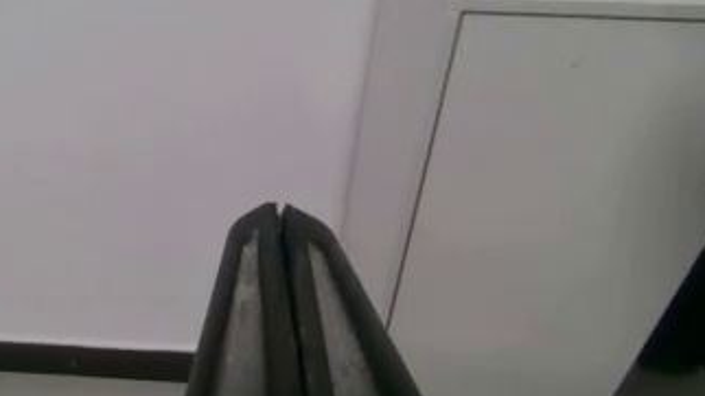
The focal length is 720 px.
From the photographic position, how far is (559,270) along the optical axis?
1.846 feet

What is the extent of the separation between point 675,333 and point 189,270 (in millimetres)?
526

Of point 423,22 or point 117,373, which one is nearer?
point 423,22

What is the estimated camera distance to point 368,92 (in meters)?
0.68

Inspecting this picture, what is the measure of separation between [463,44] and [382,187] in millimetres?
182

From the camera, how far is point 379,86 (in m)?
0.64

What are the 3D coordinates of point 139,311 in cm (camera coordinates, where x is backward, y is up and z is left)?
(-89.9, -14.9, 28.1)

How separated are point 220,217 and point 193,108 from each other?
14.1 cm

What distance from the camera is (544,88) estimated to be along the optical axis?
462 millimetres

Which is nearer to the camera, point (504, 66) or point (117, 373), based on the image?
point (504, 66)

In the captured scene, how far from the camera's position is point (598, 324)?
1.996 feet

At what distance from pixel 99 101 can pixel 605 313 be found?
0.51 meters

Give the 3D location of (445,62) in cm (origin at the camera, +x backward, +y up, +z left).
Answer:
(-44.1, 7.9, -5.1)

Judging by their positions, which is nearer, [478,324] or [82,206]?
[478,324]

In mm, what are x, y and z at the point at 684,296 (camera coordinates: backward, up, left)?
(-781, -102, -329)

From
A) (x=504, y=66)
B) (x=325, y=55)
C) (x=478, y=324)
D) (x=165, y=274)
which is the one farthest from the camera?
(x=165, y=274)

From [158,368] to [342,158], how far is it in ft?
1.35

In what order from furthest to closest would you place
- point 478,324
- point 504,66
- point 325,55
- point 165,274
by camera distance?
point 165,274 → point 325,55 → point 478,324 → point 504,66

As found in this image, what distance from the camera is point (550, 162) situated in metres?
0.50

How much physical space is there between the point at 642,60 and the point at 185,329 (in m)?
0.65

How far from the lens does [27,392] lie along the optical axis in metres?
0.91

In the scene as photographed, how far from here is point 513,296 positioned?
0.58 meters

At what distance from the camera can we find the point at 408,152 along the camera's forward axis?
1.648ft
